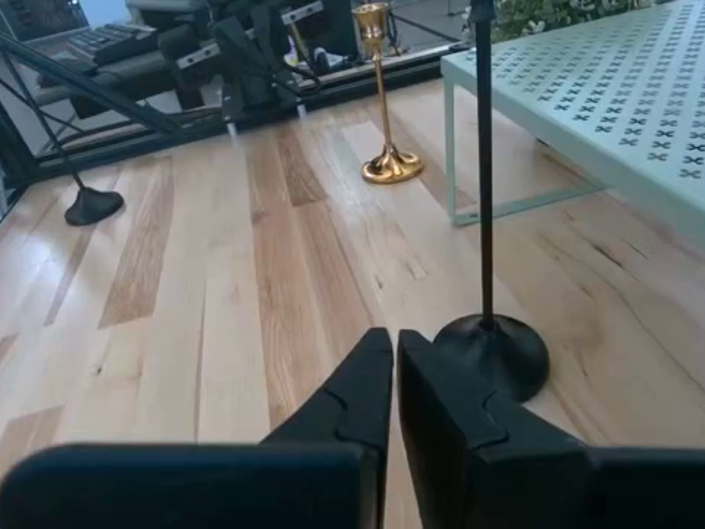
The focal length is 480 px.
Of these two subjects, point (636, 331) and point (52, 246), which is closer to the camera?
point (636, 331)

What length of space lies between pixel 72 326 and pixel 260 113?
415 millimetres

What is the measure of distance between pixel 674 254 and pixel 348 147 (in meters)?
0.360

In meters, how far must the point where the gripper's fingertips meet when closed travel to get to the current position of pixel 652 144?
0.142

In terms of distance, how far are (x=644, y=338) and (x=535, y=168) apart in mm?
223

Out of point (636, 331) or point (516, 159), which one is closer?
point (636, 331)

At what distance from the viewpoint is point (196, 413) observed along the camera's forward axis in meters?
0.289

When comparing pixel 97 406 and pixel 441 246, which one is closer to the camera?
pixel 97 406

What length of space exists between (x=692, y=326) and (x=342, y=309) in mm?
216

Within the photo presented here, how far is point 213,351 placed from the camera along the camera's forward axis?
1.085 ft

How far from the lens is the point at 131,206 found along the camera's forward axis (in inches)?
21.65

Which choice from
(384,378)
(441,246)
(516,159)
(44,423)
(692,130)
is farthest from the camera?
(516,159)

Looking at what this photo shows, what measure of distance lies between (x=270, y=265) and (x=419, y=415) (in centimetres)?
33.3

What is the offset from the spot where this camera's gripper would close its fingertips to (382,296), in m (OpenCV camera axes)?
(0.012, 0.004, 0.238)

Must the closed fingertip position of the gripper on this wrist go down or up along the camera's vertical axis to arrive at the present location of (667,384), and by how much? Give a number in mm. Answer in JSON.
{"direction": "down", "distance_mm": 44}

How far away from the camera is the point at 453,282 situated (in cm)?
34.6

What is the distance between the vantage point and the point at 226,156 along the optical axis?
0.619m

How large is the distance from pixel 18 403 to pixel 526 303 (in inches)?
13.83

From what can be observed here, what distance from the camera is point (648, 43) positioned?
27.5 centimetres

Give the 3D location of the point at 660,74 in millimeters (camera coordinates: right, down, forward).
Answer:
(152, -94, 236)

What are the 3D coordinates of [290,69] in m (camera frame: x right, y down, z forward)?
(-0.088, -0.273, 0.668)

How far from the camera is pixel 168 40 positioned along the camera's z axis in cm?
51.6

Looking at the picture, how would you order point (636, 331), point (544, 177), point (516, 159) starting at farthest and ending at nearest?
point (516, 159) > point (544, 177) > point (636, 331)

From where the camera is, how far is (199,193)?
1.784 ft

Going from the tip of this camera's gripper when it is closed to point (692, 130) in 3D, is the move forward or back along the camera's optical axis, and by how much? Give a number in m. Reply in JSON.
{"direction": "forward", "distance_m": 0.075}

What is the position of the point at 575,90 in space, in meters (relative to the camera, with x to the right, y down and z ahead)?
(0.111, -0.087, 0.239)

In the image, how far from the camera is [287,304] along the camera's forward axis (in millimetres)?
359
